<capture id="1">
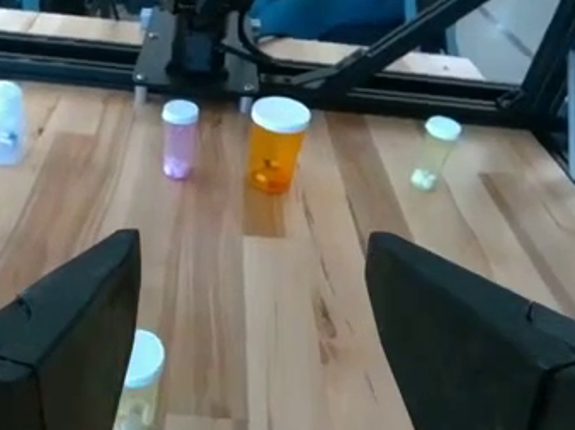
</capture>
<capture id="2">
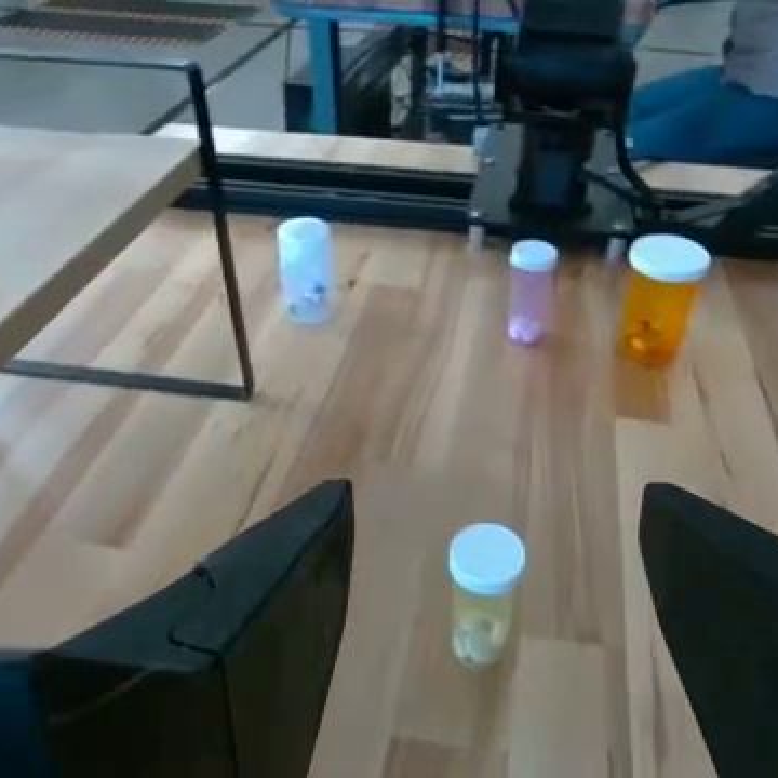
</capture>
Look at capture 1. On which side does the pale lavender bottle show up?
Left.

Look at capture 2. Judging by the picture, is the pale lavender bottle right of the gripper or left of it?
Right.

